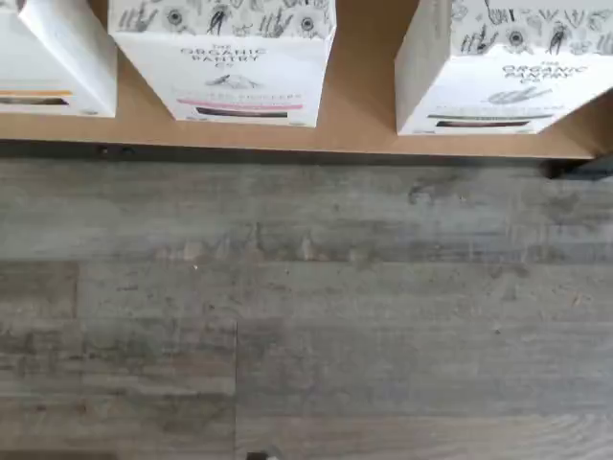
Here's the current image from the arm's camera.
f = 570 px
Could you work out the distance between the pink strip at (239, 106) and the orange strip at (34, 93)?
151 mm
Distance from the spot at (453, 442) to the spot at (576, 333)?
158 mm
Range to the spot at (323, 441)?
540 mm
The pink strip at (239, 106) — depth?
436 mm
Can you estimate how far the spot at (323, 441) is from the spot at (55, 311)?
277 mm
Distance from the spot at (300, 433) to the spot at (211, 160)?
272 mm
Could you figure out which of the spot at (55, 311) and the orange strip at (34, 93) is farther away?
the spot at (55, 311)
